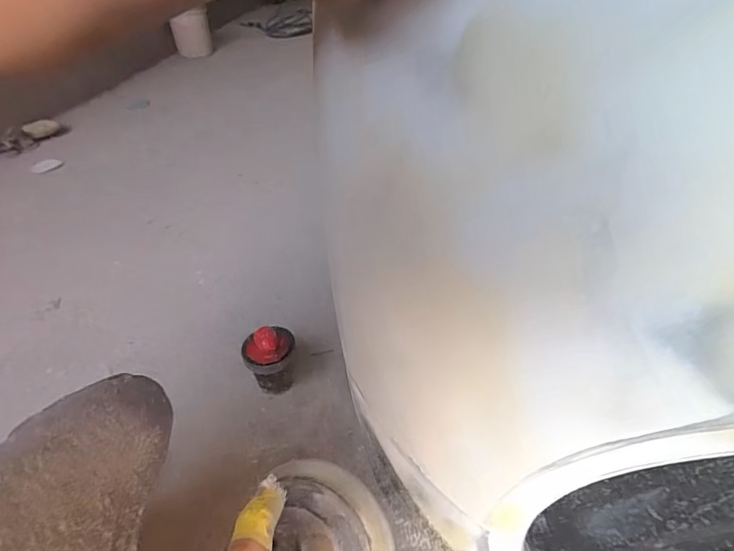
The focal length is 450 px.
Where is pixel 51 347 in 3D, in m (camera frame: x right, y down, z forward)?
(-0.704, 0.160, 1.001)

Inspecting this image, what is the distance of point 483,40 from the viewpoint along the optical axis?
133mm

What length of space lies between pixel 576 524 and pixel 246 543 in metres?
0.168

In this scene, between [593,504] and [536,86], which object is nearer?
[536,86]

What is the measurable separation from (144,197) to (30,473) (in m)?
1.322

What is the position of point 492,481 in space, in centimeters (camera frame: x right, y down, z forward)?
(5.5, 9.1, 19.8)

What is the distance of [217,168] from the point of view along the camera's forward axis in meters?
1.714

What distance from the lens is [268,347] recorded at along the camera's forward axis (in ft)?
2.655

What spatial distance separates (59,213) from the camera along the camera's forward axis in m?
1.494

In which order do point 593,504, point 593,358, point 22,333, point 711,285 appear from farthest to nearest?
1. point 22,333
2. point 593,504
3. point 593,358
4. point 711,285

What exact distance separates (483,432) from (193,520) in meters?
0.713

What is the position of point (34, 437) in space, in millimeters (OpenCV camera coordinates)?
(-302, 147, 407)

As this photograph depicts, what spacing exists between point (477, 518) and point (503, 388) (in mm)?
97

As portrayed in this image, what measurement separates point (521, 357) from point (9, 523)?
0.434m

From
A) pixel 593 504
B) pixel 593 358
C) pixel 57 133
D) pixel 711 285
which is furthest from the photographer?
pixel 57 133

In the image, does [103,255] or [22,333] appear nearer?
[22,333]

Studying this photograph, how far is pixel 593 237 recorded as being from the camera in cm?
12.7

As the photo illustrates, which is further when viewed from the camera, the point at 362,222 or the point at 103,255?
the point at 103,255

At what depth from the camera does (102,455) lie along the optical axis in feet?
1.333

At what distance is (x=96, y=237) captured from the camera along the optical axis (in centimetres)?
138.5

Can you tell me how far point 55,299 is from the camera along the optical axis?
111.8cm

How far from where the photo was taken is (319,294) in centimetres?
107.9

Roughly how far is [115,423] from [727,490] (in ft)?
1.491
